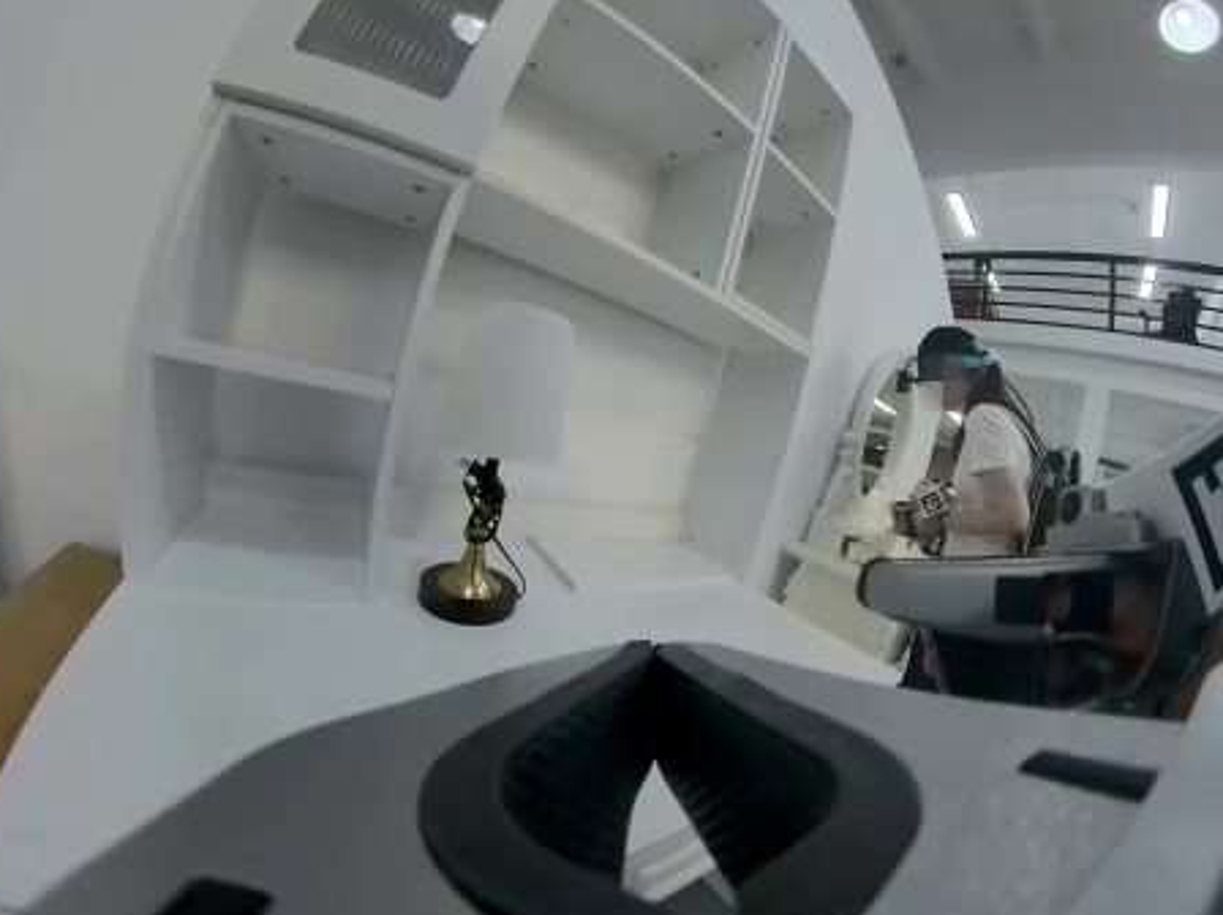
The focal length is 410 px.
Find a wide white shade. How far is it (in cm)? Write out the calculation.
Position in the image: (507, 390)
Edge pixels: (497, 456), (517, 305)
Size in pixels = √((517 − 497)² + (456 − 305)²) = 152 px
Physical size ≈ 16.5 cm
Distance from the camera = focal length × physical size / size in pixels = 410 × 16.5 / 152 = 44.5 cm
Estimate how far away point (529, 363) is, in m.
0.43
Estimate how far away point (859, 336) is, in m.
1.40
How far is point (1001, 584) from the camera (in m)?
0.12
